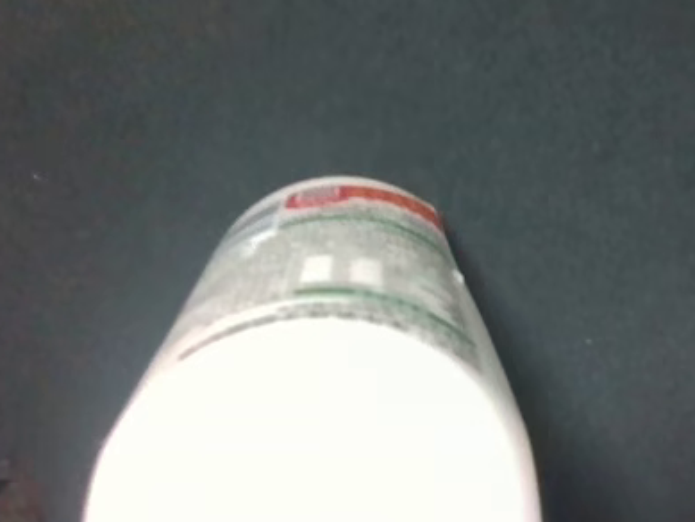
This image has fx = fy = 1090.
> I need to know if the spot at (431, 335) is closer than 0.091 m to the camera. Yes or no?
no
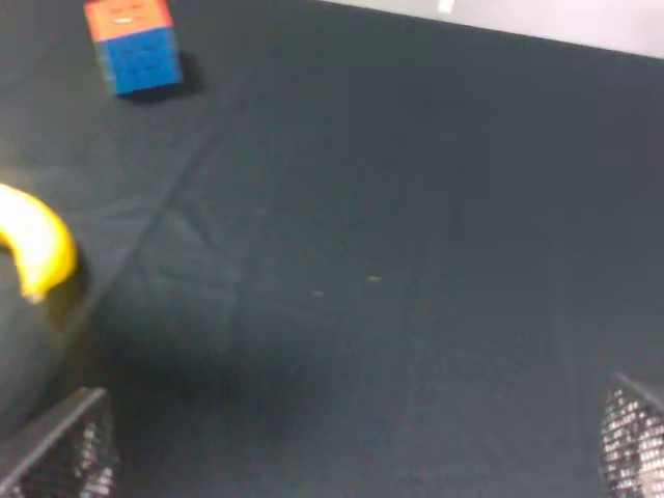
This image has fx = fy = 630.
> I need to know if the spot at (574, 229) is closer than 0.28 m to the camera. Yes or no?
no
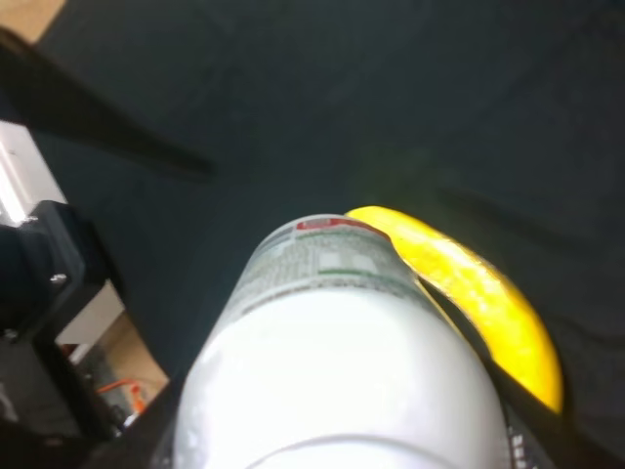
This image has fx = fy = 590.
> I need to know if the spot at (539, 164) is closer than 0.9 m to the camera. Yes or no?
yes
